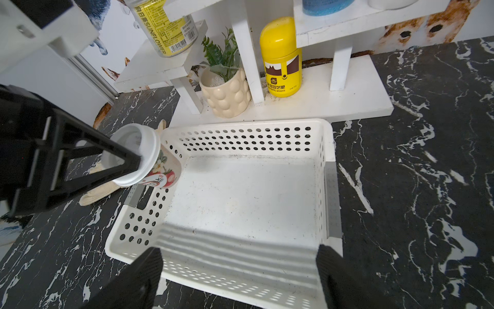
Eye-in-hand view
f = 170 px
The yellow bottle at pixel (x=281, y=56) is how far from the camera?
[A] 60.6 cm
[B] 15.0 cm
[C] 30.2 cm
[C]
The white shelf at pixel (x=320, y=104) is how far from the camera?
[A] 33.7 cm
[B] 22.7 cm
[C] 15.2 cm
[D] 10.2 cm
[A]
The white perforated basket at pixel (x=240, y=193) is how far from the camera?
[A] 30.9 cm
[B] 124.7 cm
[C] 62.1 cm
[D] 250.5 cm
[A]
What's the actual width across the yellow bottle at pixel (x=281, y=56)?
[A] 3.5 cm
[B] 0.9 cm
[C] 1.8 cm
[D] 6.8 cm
[D]
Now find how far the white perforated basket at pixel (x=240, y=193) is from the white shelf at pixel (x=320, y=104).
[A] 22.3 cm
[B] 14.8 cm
[A]
